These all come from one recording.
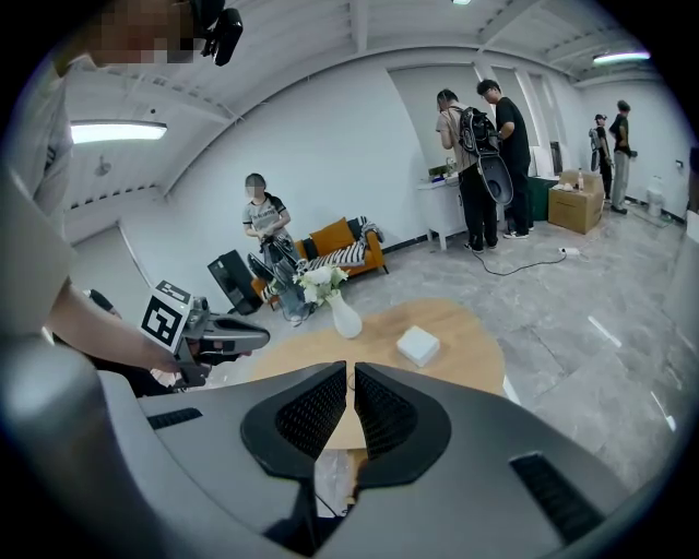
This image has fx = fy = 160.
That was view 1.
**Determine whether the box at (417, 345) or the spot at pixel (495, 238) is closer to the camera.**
the box at (417, 345)

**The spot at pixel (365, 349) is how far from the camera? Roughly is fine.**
about 57 centimeters

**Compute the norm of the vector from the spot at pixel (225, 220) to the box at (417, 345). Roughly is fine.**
about 300 centimeters

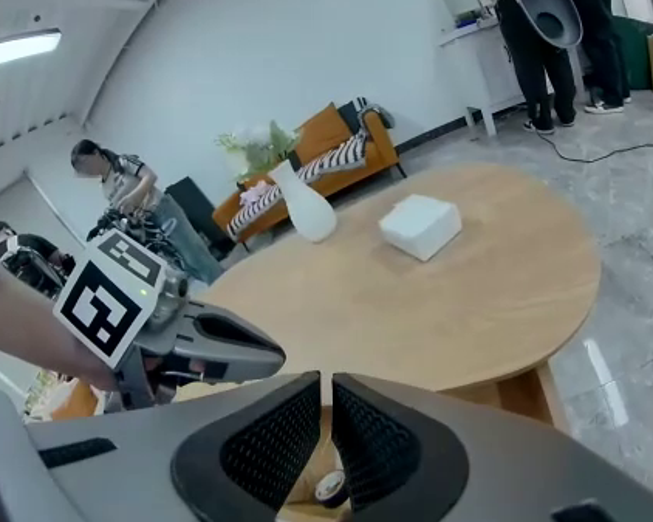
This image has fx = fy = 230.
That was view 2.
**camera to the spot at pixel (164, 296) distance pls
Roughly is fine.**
about 18 centimeters

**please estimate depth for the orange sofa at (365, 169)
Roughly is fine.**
about 159 centimeters

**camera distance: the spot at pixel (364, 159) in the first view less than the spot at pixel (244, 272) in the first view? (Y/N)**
Y

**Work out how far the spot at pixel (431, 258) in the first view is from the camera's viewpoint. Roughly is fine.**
about 181 centimeters

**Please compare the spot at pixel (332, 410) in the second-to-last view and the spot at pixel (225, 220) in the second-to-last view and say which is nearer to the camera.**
the spot at pixel (332, 410) in the second-to-last view

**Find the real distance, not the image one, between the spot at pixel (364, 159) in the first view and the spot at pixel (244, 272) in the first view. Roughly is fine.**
about 249 centimeters

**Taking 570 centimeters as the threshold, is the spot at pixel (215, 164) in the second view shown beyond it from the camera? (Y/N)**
N

